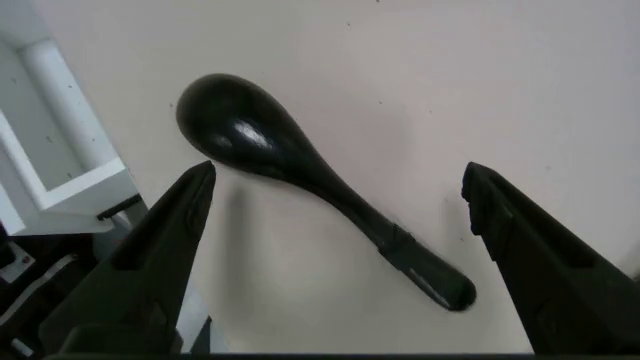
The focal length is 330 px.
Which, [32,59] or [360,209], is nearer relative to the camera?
[360,209]

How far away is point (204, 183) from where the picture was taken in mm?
106

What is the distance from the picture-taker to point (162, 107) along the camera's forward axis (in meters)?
0.14

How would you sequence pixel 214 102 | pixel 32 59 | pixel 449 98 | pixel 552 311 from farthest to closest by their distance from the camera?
pixel 32 59 → pixel 449 98 → pixel 214 102 → pixel 552 311

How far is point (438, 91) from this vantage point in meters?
0.17

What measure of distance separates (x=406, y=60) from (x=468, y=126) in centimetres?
4.7

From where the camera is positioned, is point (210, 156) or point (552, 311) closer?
point (552, 311)

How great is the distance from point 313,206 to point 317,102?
5.0cm

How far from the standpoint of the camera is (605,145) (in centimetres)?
18.5

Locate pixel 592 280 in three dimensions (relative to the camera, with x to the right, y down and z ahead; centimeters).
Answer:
(6.0, 2.1, 7.0)

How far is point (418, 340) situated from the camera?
0.490 ft

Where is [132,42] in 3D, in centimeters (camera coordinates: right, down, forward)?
(-8.3, -6.3, 14.4)

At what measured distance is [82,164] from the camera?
0.52 meters

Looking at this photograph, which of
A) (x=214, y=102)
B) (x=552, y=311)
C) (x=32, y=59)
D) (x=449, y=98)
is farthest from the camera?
(x=32, y=59)

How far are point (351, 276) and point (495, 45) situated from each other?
0.493ft

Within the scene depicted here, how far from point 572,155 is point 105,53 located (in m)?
0.24

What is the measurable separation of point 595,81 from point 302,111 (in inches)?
7.05

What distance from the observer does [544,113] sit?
18.0 centimetres

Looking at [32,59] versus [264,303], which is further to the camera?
[32,59]

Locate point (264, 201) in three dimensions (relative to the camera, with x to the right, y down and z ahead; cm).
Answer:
(-2.3, 0.9, 14.5)

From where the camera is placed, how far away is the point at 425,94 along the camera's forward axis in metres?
0.17

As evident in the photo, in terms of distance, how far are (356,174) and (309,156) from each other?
0.03m

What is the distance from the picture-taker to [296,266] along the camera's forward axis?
0.14 metres
